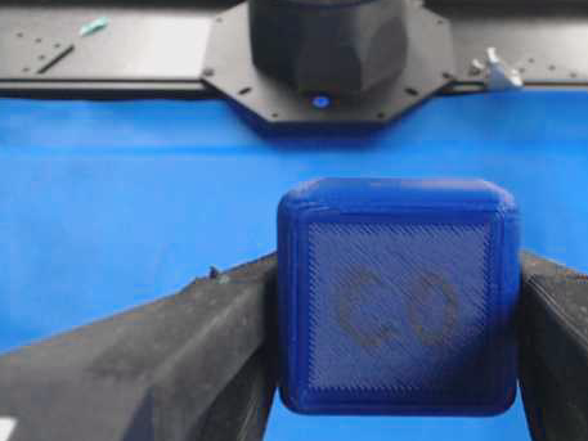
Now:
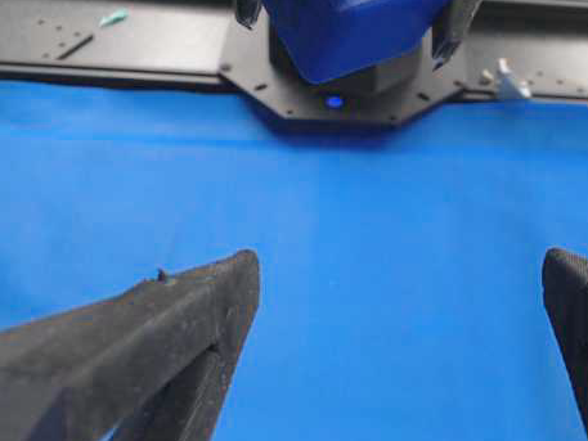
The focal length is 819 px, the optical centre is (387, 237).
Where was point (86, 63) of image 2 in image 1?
[68, 76]
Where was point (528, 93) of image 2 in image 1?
[519, 81]
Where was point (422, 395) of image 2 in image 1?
hidden
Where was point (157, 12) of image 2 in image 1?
[138, 18]
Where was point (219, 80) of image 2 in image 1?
[202, 86]
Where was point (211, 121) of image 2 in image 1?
[196, 128]
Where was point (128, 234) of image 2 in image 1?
[114, 250]
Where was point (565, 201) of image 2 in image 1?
[561, 191]
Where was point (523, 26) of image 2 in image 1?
[511, 12]
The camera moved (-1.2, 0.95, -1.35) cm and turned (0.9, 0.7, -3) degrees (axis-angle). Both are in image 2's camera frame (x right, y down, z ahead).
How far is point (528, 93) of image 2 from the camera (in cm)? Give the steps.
In image 1: (519, 81)
Lens distortion: small
Without the rotation = (519, 81) rotated by (-0.9, -0.7, 3) degrees = (516, 101)
Parallax in x = 516 - 528 = -12 px
Pixels from centre = 516 - 387 = 129 px
Depth = (focal length · move right - pixels from centre · move ahead) / parallax = (819 · (-1.2) - 129 · (-1.35)) / (-12) = (-982.8 - (-174.15)) / (-12) = -808.65 / (-12) = 67.4 cm
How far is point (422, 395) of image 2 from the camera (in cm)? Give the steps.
In image 1: hidden, so can't triangulate
Estimated depth ≈ 47.4 cm
